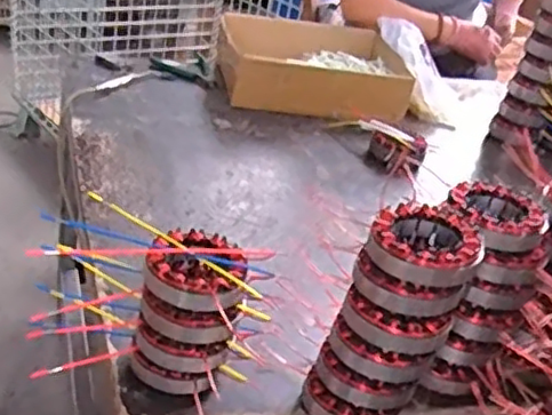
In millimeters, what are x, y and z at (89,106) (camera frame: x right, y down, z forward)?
(-293, -158, 1134)

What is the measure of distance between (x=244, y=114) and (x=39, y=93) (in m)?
1.29

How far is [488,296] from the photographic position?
681mm

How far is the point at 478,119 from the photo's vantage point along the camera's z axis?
139.4 cm

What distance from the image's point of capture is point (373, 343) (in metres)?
0.59

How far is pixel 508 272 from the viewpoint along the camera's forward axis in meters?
0.65

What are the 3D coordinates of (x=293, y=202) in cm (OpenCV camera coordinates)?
(2.2, -0.6, 100.3)

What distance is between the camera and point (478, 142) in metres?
1.36

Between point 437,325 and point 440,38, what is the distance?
3.805 ft

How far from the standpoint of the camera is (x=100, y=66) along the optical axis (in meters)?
1.27

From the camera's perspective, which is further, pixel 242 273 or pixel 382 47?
pixel 382 47

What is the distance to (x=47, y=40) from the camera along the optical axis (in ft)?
7.28

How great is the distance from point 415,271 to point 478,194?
0.14 meters

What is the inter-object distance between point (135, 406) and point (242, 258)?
0.519ft

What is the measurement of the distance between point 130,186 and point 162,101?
0.31 m

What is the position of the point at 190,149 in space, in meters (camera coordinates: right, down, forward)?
(-0.128, -0.086, 1.079)

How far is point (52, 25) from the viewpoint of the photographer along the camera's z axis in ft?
7.22

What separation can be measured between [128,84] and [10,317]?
0.62m

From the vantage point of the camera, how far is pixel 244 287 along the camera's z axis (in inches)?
23.24
